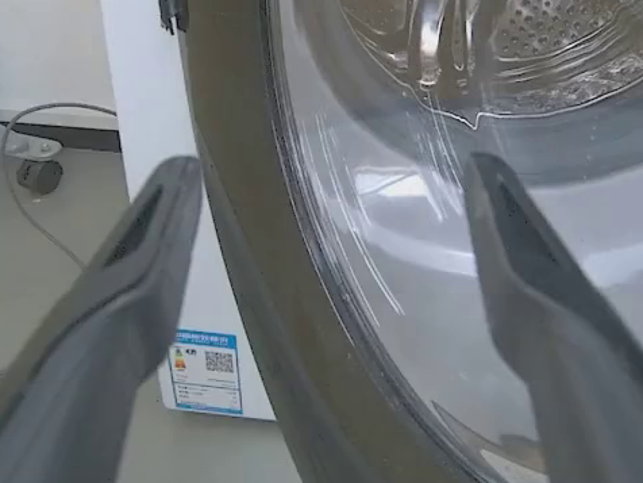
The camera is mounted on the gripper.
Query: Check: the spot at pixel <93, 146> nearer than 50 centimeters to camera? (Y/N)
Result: N
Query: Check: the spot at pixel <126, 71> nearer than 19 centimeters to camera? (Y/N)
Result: N
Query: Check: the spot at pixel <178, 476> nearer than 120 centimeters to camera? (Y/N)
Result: Y
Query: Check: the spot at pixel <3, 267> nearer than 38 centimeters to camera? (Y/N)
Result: N
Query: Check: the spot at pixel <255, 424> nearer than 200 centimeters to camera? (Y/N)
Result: Y
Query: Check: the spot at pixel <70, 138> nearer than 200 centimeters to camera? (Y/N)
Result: Y
